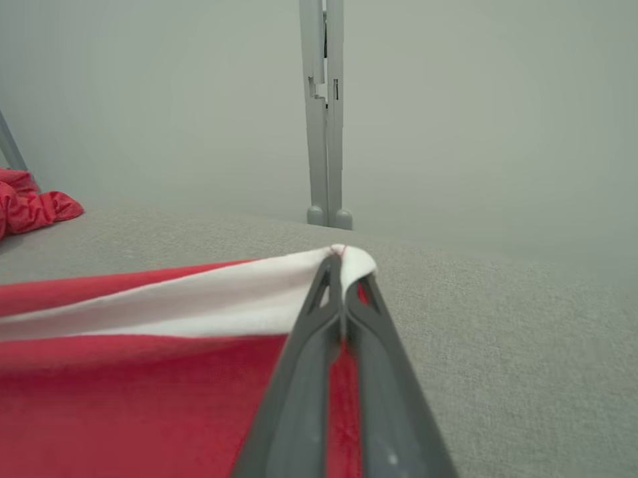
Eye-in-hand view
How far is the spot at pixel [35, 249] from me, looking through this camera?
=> 37.7 centimetres
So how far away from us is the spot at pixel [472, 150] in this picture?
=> 56.8 centimetres
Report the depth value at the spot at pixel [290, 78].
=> 62.2 centimetres
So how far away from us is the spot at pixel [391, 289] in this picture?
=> 30.0 centimetres
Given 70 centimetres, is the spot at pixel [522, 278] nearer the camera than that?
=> yep
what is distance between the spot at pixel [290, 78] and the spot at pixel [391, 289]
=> 49.3 centimetres
